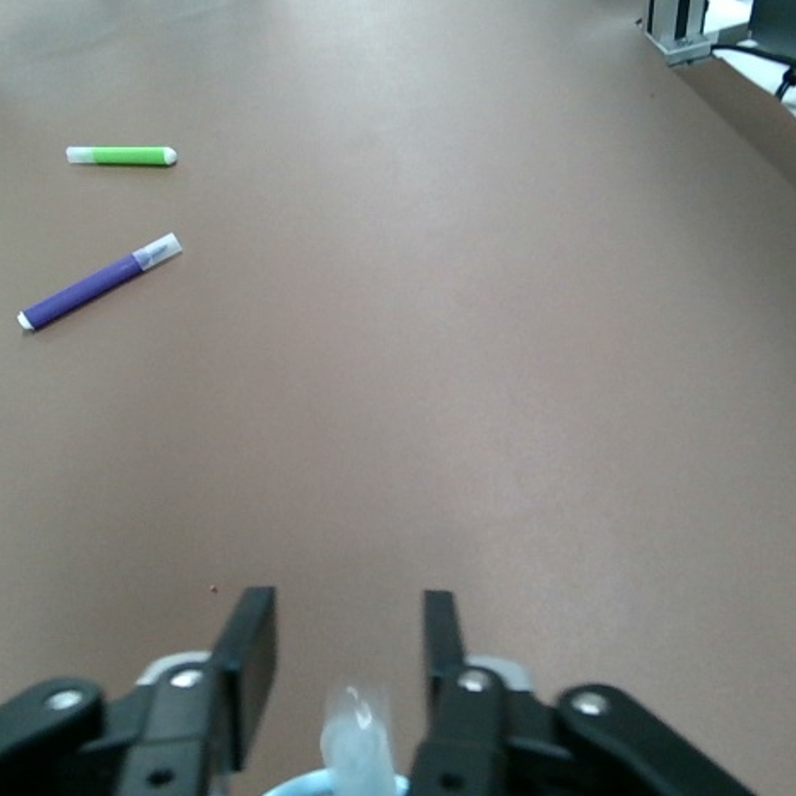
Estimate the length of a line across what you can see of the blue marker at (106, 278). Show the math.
Physical span ≈ 13.1 cm
Opposite edges: (22, 324), (177, 240)
Apparent span = √((177 - 22)² + (324 - 240)²) = 176 px
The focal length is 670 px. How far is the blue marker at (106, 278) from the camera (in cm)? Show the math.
Depth = focal length × physical span / apparent span = 670 × 13.1 / 176 = 49.9 cm
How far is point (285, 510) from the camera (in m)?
0.349
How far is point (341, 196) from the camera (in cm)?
53.1
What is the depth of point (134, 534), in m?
0.358
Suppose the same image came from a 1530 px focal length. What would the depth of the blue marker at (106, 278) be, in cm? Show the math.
Depth = focal length × physical span / apparent span = 1530 × 13.1 / 176 = 113.9 cm
